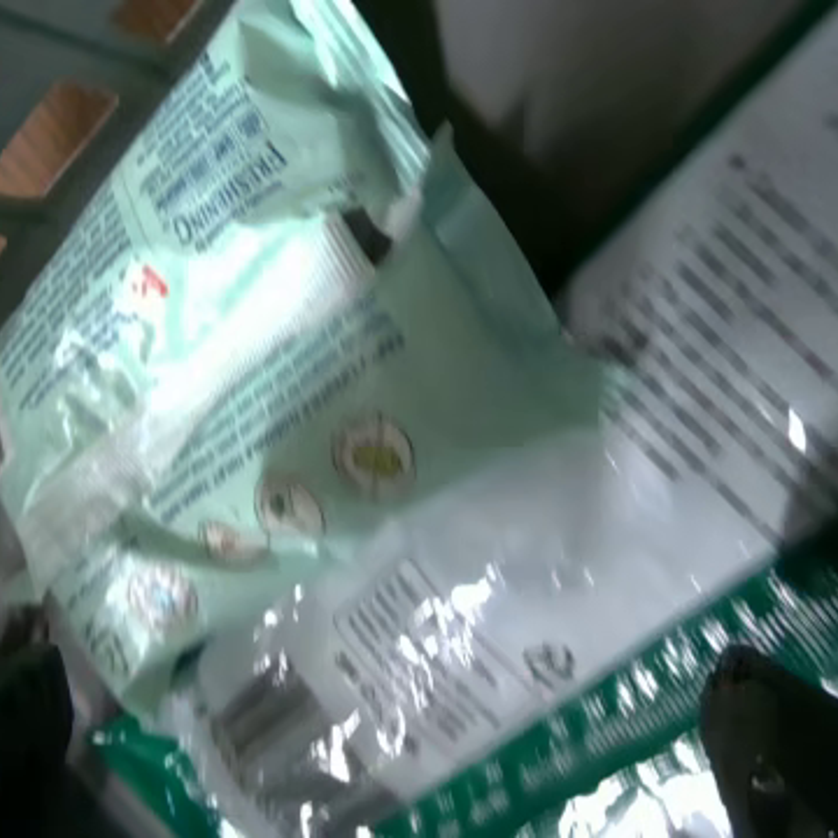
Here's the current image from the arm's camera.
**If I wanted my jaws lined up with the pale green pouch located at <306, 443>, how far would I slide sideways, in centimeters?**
1.1 centimetres to the left

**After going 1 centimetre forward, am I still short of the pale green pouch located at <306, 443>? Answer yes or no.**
Yes

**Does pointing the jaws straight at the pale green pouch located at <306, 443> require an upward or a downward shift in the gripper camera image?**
Up

